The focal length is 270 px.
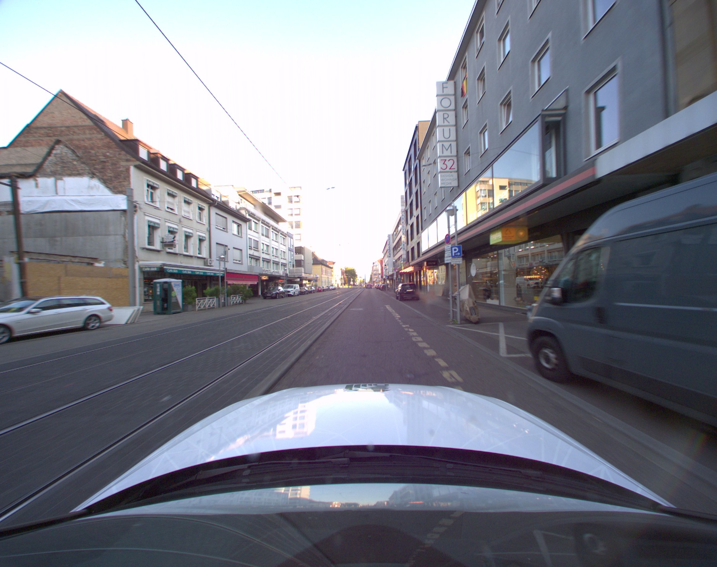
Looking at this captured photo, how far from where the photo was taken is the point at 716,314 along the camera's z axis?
6.90 ft

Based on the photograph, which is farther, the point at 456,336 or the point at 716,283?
the point at 456,336

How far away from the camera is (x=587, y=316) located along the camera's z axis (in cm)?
335

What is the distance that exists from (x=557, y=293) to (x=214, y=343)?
24.9ft

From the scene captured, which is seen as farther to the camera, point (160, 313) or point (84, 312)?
point (160, 313)

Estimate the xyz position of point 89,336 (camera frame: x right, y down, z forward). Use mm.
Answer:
(-10076, 1973, 9857)

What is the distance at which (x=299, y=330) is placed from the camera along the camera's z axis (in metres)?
8.51

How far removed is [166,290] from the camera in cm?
1832

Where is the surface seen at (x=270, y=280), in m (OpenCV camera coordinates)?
(-15.46, -0.30, 44.85)

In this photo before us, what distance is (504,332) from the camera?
7.83 m

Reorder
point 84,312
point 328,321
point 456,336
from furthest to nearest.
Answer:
point 84,312
point 328,321
point 456,336

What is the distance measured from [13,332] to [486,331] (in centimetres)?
1536

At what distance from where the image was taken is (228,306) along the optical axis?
2339 centimetres

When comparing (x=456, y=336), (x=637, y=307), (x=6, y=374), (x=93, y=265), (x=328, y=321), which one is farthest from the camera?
(x=93, y=265)

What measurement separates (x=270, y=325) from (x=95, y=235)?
17.9 meters

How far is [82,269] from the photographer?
15275 mm

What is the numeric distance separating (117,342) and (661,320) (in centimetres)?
1105

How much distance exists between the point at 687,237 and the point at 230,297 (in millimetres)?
26624

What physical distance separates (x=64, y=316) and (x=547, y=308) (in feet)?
52.0

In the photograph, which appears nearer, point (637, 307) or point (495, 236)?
point (637, 307)

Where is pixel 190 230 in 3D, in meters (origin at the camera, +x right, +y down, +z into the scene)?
(-15.91, -4.69, 24.70)

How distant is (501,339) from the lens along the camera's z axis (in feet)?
22.9

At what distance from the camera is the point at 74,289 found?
584 inches
